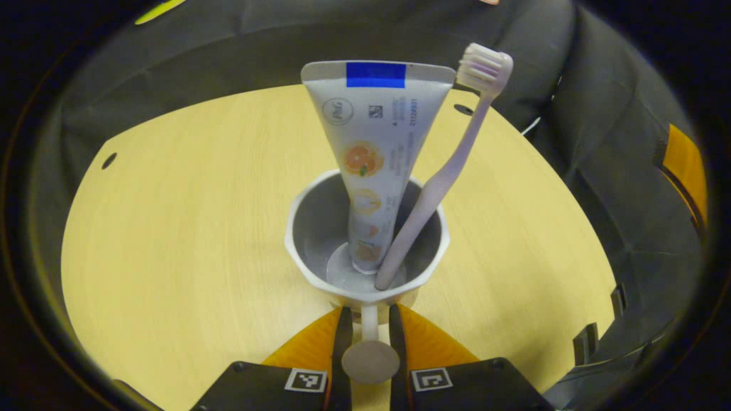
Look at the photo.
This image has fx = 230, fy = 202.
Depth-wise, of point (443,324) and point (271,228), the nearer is point (443,324).
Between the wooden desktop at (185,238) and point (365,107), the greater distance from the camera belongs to the wooden desktop at (185,238).
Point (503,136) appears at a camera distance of 41.4 centimeters.
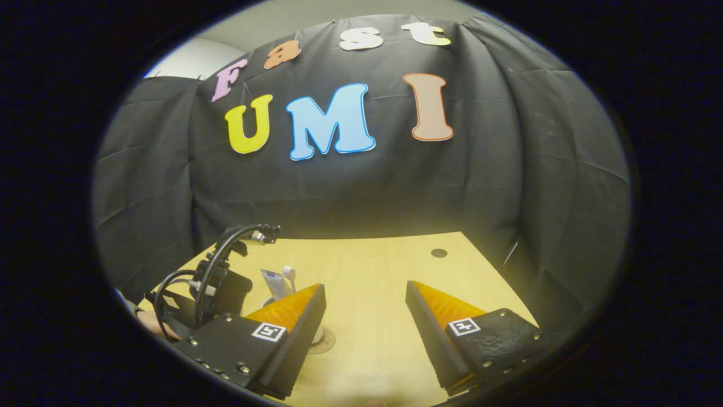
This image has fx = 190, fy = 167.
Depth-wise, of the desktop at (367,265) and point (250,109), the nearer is the desktop at (367,265).
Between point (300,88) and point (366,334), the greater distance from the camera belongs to point (300,88).
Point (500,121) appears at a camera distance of 46.2 centimeters.
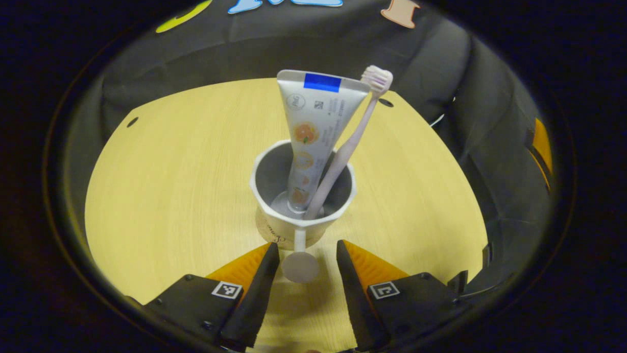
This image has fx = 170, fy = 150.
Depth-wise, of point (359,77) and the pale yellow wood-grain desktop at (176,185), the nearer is the pale yellow wood-grain desktop at (176,185).
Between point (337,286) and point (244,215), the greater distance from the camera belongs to point (244,215).
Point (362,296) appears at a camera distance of 6.2 centimeters.
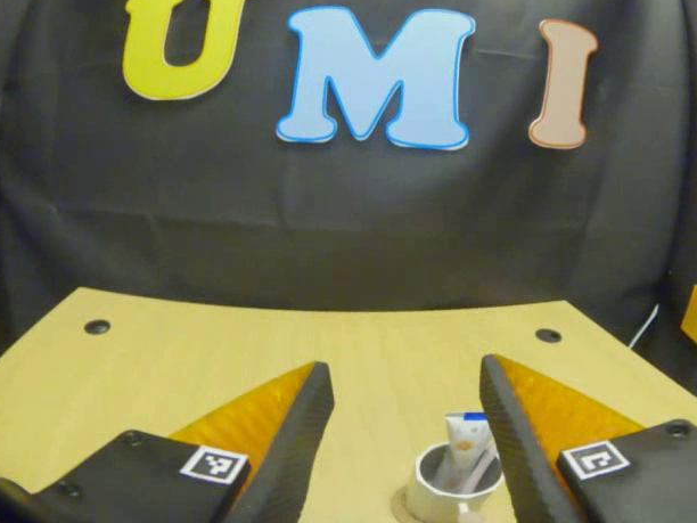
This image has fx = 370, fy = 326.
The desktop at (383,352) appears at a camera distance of 62.8 centimeters.
